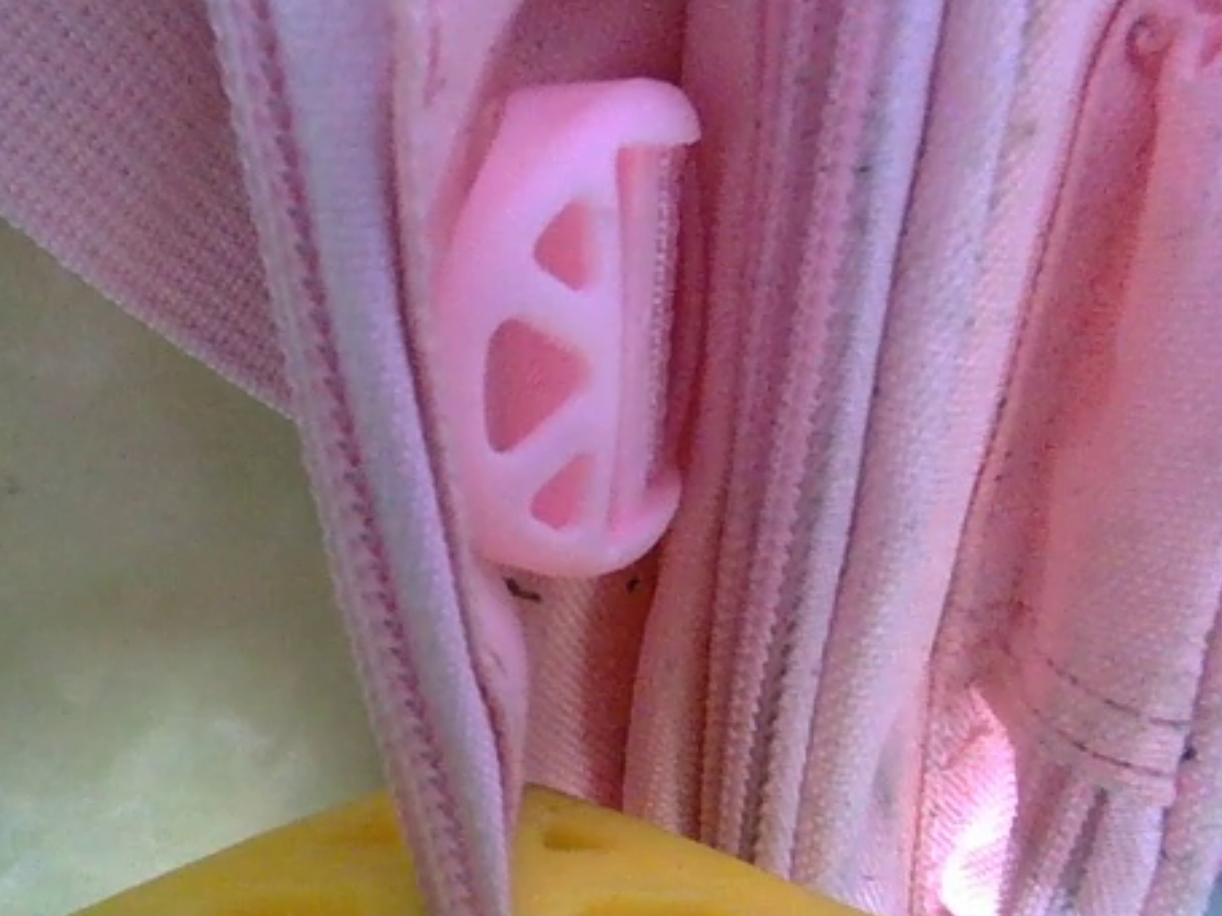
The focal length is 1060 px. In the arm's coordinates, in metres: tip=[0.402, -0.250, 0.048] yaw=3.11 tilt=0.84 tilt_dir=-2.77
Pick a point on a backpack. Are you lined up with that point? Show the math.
Backpack: pixel (747, 224)
Spot straight below the gripper: (291, 675)
Gap right in the picture ≈ 0.007 m
Gap up in the picture ≈ 0.049 m
Picture right, in the arm's axes = (cos(yaw), sin(yaw)) = (cos(3.11), sin(3.11)) = (-1.000, 0.032)
Picture up, in the arm's axes = (-sin(yaw), cos(yaw)) = (-0.032, -1.000)
Move = gap right × picture right + gap up × picture up = 0.007 × (-1.000, 0.032) + 0.049 × (-0.032, -1.000) = (-0.009, -0.049) m
Target = tip + move = (0.402, -0.250) + (-0.009, -0.049) = (0.393, -0.299) m
Length of the move = √((-0.009)² + (-0.049)²) = 0.050 m
Lined up (within 0.02 m)? 0.050 ≥ 0.02, so no
